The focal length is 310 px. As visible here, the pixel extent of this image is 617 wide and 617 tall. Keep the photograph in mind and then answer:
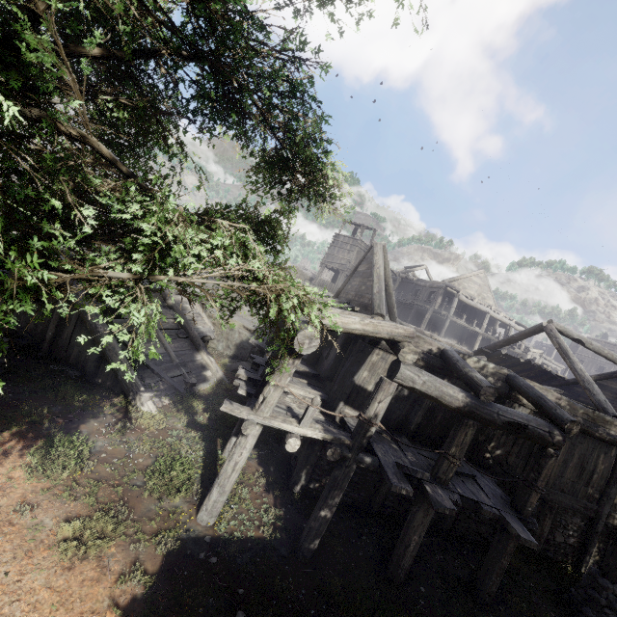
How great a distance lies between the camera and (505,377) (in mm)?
9695

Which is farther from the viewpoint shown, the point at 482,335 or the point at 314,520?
the point at 482,335

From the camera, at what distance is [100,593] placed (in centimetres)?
509

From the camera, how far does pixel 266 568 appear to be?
6.43 meters

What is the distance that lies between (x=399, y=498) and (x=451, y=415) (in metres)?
3.07

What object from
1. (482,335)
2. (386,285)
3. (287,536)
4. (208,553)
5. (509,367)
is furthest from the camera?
(482,335)

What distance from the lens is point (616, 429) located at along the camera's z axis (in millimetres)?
10211

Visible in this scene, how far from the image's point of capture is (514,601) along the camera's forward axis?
793cm

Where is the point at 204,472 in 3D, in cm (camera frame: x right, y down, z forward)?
(-291, 462, 867)

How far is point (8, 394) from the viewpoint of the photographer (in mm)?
8922

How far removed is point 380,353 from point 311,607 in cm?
601

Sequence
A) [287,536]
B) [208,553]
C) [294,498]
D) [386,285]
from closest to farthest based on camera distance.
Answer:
[208,553]
[287,536]
[294,498]
[386,285]

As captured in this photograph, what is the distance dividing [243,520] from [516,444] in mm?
8569

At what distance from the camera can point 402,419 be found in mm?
9539

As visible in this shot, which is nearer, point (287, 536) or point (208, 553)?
point (208, 553)

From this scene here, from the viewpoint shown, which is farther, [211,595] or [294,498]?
[294,498]

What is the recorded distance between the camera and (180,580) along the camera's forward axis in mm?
5676

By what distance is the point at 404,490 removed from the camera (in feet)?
20.7

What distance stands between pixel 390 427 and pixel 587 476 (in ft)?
22.8

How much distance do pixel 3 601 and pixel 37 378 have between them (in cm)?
738

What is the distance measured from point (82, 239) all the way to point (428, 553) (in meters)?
11.2

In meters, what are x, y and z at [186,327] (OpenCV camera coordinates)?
(-6.20, 0.96, 15.69)

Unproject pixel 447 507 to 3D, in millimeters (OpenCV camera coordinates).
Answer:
(2918, 4169, 6461)
